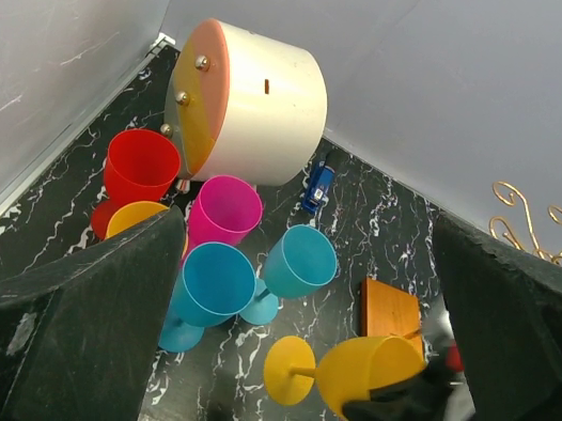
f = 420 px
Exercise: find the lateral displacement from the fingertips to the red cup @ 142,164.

21.8 cm left

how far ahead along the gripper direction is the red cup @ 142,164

26.6 cm

